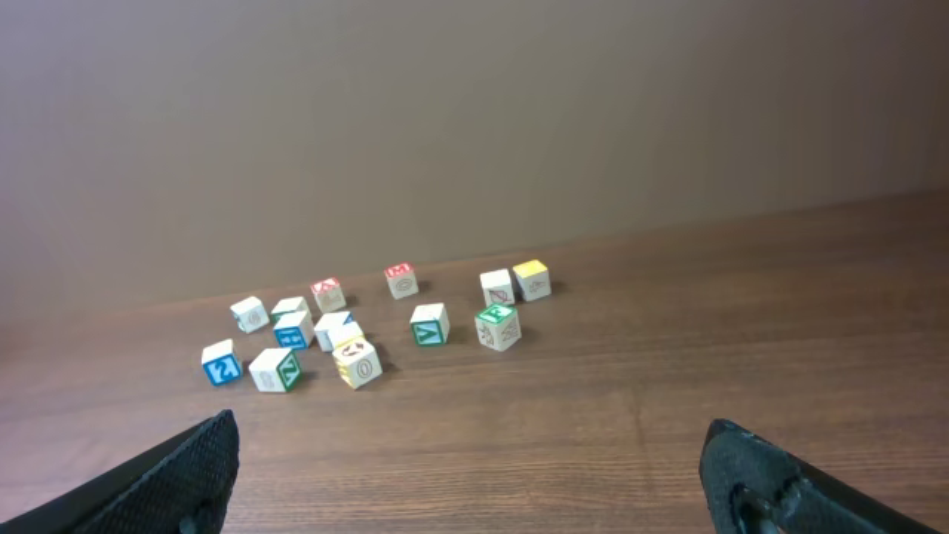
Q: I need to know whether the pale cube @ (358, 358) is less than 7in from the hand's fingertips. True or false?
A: False.
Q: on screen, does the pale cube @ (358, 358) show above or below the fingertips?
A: Above.
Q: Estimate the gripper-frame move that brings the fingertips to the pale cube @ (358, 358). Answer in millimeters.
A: Left by 100mm, then down by 177mm, then forward by 277mm.
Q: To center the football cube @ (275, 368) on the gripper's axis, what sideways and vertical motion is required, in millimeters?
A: Left by 179mm, then down by 194mm.
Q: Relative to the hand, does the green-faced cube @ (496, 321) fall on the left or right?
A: Right.
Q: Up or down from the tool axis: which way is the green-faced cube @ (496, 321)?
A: Down.
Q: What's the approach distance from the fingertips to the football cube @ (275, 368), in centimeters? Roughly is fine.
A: 28cm.
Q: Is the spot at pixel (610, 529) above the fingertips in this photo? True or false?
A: False.
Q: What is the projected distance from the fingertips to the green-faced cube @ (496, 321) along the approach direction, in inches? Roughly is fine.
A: 12in.
